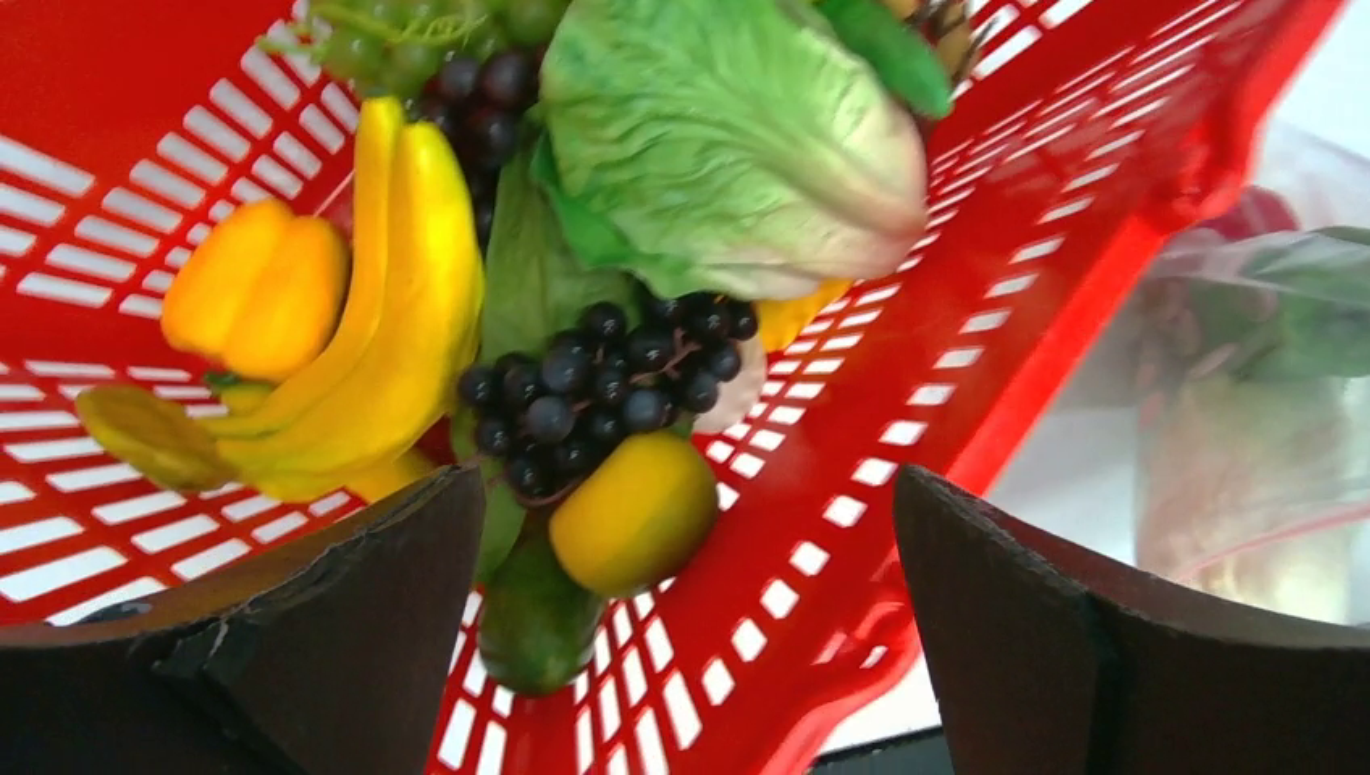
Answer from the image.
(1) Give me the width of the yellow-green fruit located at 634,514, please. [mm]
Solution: 51 millimetres
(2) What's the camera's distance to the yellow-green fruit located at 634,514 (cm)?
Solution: 27.3 centimetres
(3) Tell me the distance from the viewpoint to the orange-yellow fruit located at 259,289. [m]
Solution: 0.315 metres
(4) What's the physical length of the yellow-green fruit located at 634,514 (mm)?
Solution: 71 millimetres
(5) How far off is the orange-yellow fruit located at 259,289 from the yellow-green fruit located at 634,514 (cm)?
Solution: 20.3 centimetres
